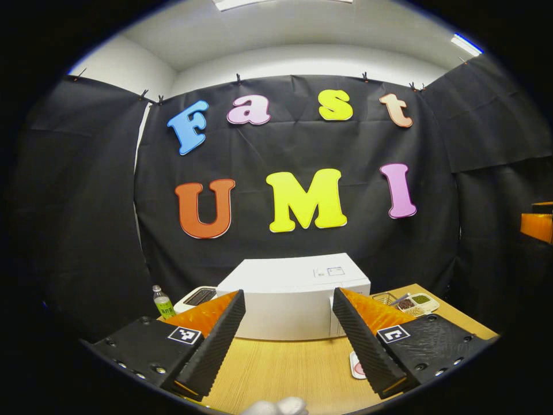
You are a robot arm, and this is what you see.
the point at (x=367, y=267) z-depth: 0.73 metres
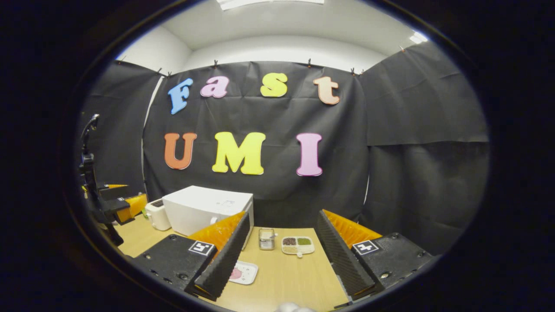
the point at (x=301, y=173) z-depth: 0.95 metres
